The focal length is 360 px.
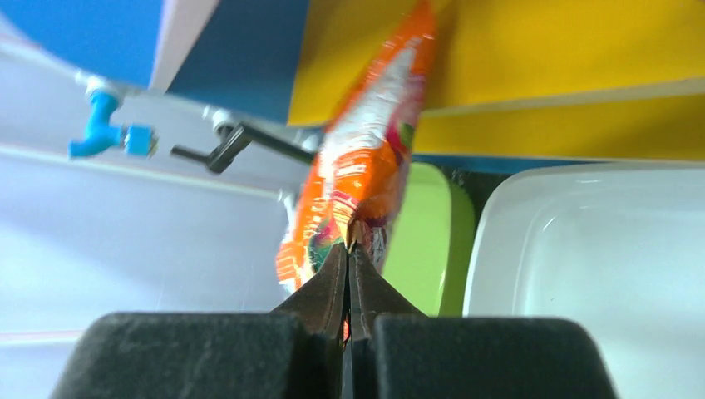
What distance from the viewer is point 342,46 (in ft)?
0.970

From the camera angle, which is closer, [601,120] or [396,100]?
[396,100]

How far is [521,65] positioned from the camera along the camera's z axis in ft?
0.491

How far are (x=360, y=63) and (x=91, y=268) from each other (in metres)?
0.772

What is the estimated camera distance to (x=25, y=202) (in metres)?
0.716

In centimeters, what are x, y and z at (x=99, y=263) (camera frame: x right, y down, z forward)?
(-54.0, 12.7, 75.8)

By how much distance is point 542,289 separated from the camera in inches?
15.85

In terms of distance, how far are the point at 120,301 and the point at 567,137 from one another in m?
0.863

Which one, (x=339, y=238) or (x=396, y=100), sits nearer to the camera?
(x=339, y=238)

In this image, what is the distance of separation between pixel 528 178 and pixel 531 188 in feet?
0.066

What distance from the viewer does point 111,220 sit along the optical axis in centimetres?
79.0

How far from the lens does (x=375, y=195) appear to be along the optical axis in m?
0.142

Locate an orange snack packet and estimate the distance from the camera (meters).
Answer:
(366,158), 0.147 meters

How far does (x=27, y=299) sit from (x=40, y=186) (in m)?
0.227

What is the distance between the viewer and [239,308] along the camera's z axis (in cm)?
89.7

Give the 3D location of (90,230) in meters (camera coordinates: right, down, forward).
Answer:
(-0.563, 0.059, 0.764)

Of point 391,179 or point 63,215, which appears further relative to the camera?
point 63,215

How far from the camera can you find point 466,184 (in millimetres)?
514
